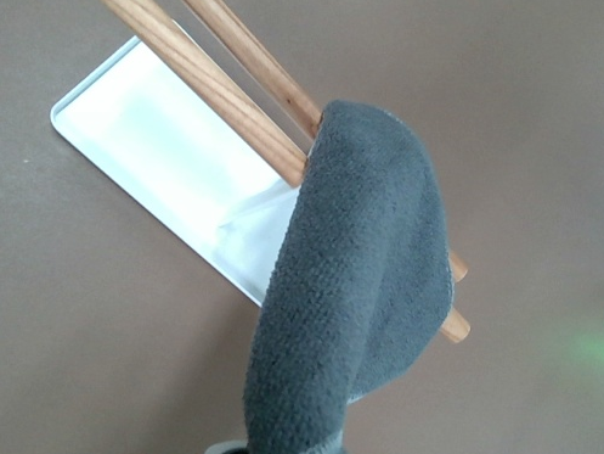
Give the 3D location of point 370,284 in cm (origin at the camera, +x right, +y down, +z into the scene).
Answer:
(2.0, 1.7, 13.5)

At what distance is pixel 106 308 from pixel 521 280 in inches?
14.37

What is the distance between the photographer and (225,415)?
31.4 centimetres

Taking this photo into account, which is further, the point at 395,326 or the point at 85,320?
the point at 85,320

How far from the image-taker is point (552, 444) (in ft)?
1.47

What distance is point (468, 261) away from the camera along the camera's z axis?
41.7 cm

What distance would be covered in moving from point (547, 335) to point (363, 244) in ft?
1.31

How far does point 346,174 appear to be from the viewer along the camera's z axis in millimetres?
154

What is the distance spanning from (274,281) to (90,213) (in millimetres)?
199

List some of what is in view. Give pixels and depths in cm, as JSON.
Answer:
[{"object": "cloth", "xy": [350, 312], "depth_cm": 12.6}]

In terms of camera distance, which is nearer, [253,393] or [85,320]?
[253,393]

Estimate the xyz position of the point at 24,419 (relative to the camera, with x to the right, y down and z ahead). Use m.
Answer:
(-0.158, 0.110, 0.267)

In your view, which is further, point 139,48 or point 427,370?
point 427,370

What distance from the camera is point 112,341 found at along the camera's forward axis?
11.39 inches

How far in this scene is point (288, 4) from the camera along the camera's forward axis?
363 mm

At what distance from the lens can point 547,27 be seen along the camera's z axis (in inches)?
19.24

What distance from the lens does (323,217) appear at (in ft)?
0.47

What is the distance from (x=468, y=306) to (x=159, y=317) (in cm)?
26.4
